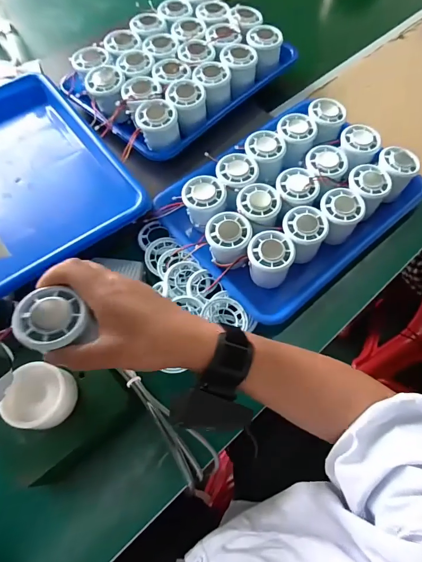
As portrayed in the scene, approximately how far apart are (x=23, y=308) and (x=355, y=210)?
0.380m

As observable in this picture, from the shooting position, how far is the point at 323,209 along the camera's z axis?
0.436 m

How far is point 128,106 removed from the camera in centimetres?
53.2

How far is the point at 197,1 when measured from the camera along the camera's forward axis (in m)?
0.632

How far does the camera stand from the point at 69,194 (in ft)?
1.806

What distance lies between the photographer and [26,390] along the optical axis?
360 millimetres

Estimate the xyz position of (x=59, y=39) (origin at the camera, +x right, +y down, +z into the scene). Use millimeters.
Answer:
(-302, -489, 777)

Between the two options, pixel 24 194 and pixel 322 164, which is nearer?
pixel 322 164

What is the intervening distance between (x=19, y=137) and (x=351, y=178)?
506 millimetres

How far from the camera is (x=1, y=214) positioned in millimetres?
516

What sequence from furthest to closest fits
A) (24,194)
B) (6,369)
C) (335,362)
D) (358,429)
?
(24,194), (335,362), (358,429), (6,369)

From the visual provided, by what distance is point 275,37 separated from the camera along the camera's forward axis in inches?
22.56

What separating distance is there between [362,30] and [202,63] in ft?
5.801

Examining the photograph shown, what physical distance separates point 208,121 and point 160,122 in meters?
0.098

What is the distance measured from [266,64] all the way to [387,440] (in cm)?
59.2

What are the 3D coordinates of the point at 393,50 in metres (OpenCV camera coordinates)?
(0.356, -0.444, 0.662)

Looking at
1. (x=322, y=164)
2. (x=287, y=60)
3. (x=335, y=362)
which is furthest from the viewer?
(x=287, y=60)

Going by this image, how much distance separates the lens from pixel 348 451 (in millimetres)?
266

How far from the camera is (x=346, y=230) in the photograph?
45.3 centimetres

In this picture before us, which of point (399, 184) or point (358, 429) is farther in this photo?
point (399, 184)

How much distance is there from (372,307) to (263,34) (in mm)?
883

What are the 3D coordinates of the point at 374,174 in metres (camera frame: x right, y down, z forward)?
(0.222, -0.143, 0.452)
